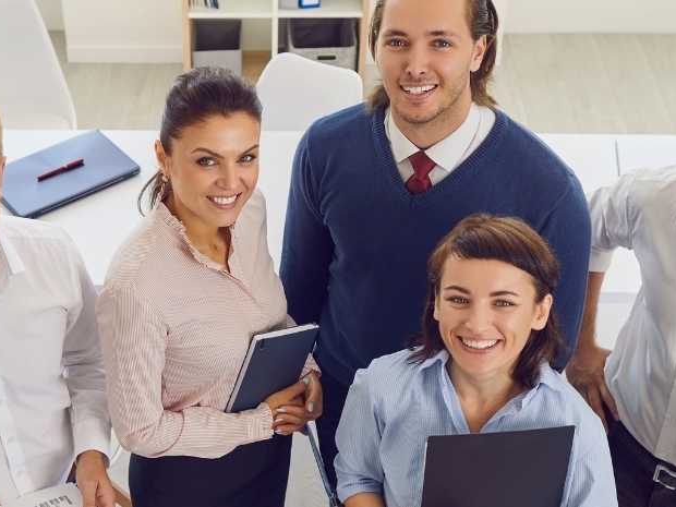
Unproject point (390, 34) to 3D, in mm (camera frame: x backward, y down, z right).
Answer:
(-2087, -383, 90)

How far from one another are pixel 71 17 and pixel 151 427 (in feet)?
12.0

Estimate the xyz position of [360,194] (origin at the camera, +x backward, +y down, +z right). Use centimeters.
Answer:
(-215, -11, 4)

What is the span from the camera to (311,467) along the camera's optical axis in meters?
3.37

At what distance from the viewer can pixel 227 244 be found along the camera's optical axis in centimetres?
208

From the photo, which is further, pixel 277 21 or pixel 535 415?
pixel 277 21

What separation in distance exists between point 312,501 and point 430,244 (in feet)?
4.42

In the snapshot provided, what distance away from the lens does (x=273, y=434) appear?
7.49ft

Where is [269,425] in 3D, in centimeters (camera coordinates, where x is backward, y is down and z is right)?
(-223, 32, -13)

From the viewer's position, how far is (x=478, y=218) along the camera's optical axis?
192 centimetres

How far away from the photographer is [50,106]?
3.94 m

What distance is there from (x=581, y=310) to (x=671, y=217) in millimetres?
233

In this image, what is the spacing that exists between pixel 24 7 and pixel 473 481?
2.56 meters

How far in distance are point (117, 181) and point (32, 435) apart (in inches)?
43.6

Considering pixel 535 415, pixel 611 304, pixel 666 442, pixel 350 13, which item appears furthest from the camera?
pixel 350 13

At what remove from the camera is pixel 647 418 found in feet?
7.92

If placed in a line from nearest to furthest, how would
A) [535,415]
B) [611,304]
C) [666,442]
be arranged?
[535,415]
[666,442]
[611,304]

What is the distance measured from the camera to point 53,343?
219cm

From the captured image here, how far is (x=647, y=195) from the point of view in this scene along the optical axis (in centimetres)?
227

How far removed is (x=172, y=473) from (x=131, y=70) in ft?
11.4

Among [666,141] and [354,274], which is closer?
[354,274]

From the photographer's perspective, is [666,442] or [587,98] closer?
[666,442]

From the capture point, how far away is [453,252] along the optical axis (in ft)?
6.18
